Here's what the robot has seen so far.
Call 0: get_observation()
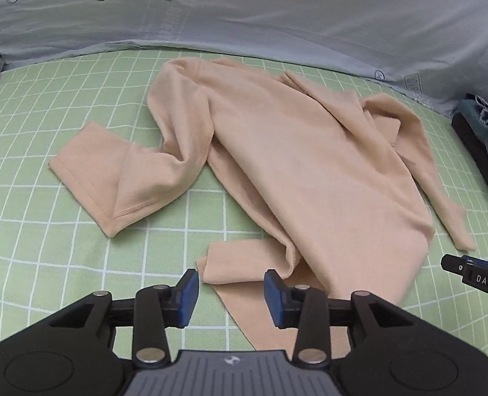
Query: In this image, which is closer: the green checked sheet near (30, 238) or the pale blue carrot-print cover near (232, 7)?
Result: green checked sheet
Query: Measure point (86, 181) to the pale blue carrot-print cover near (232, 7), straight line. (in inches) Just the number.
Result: 15.6
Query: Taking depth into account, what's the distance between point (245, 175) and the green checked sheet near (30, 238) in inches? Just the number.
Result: 9.6
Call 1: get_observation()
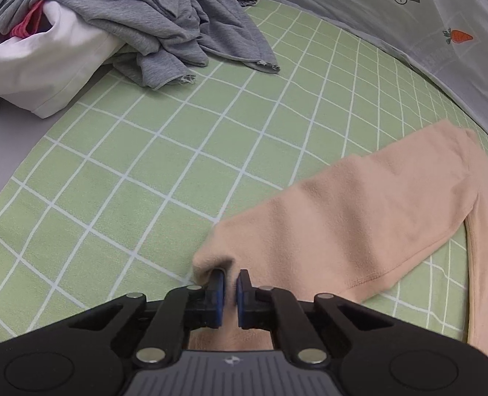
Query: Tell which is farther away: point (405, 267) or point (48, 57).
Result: point (405, 267)
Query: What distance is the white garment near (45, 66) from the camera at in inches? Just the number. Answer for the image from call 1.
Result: 6.1
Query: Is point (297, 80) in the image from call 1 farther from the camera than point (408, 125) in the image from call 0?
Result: no
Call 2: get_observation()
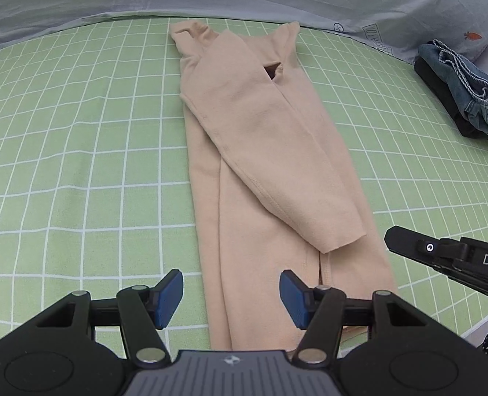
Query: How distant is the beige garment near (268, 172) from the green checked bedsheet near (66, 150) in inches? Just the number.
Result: 9.1
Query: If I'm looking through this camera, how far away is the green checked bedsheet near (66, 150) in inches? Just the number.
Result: 10.4
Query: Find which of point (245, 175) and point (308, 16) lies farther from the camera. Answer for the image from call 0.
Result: point (308, 16)
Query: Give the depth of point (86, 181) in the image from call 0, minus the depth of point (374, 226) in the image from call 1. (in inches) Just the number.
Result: 3.1
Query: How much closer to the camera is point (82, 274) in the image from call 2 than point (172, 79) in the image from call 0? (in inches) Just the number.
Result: 3.5
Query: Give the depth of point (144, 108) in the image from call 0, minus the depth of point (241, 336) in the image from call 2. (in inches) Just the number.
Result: 5.7
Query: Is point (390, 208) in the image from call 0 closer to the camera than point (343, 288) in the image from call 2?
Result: no
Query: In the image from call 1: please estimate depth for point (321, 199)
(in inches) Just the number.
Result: 8.0
